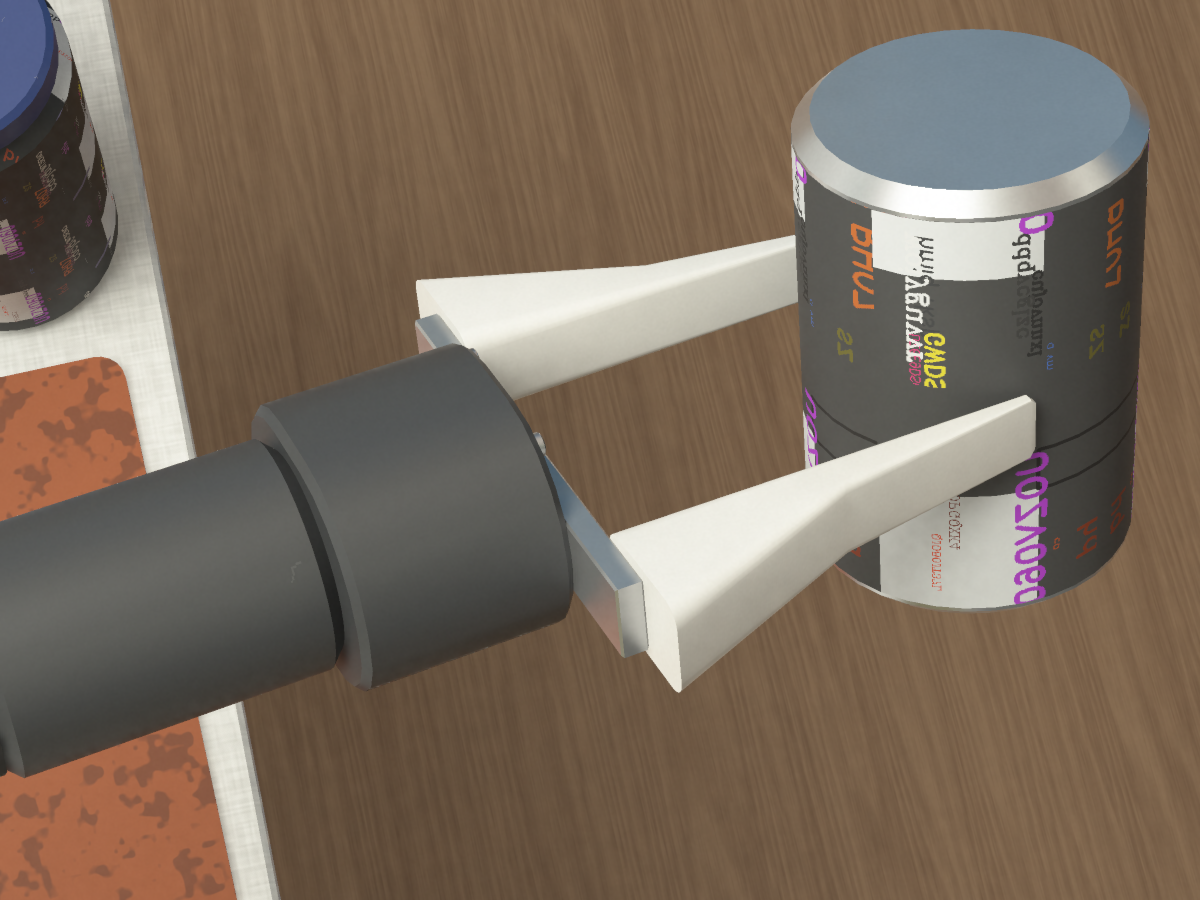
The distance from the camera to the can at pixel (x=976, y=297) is 0.55 metres.
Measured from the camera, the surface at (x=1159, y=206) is 1.90 metres away.
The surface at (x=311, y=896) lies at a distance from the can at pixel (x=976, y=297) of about 1.24 metres.
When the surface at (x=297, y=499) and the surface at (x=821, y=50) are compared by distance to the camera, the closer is the surface at (x=297, y=499).
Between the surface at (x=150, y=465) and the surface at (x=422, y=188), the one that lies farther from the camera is the surface at (x=422, y=188).
